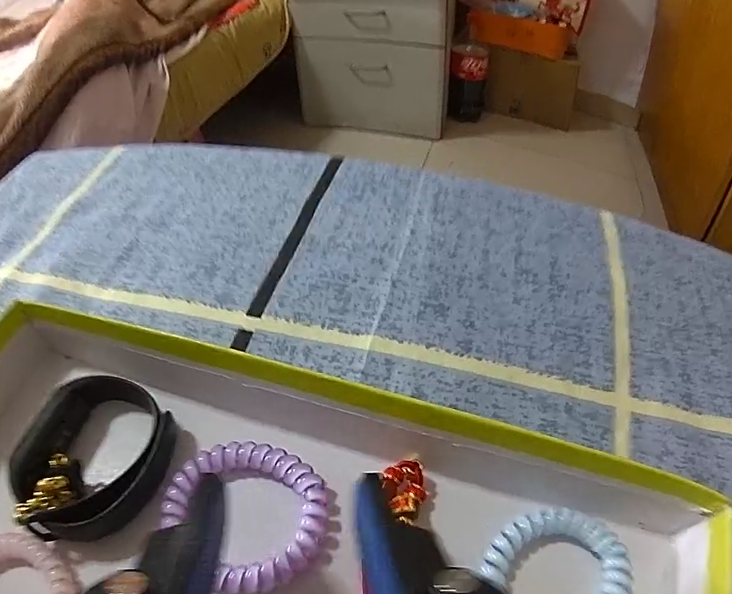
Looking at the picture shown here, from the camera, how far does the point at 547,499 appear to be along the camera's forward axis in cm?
14.0

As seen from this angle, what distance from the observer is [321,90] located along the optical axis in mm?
1223

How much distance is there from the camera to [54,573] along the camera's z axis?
4.68 inches

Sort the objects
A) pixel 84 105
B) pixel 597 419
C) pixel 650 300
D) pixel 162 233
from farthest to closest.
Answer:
1. pixel 84 105
2. pixel 162 233
3. pixel 650 300
4. pixel 597 419

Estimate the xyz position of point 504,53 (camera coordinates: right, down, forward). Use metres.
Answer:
(0.404, -0.685, 1.227)

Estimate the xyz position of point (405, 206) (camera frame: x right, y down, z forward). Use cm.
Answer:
(2.0, -4.5, 24.3)

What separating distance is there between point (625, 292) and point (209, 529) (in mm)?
202

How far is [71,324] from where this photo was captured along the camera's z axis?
163 mm

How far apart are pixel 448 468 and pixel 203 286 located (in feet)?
0.427

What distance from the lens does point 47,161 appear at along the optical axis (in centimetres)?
30.2

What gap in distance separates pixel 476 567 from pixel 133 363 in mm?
136

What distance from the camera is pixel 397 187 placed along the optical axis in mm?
255

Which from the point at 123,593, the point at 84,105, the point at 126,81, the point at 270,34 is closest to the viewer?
the point at 123,593

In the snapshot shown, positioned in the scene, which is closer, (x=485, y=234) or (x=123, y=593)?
(x=123, y=593)

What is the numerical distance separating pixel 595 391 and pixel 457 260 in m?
0.082

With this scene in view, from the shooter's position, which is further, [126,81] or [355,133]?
[355,133]

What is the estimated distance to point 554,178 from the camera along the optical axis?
1180mm

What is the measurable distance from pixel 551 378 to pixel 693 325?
0.091 meters

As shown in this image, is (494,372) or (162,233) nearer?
(494,372)

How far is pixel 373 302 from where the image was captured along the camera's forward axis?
0.203m

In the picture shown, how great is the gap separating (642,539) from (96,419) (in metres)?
0.203

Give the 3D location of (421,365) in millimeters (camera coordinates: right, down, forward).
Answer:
(21, 25, 182)

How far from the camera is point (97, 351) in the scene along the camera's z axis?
16.8 centimetres
